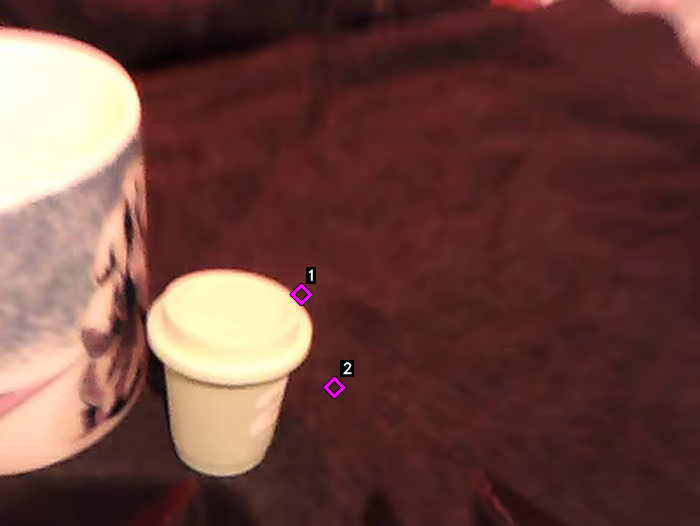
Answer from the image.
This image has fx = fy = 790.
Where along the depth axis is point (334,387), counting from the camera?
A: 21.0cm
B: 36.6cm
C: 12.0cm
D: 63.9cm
A: 21.0cm

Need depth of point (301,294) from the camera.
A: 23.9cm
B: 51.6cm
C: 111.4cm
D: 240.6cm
A: 23.9cm

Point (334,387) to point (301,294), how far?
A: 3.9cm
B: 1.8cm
A: 3.9cm

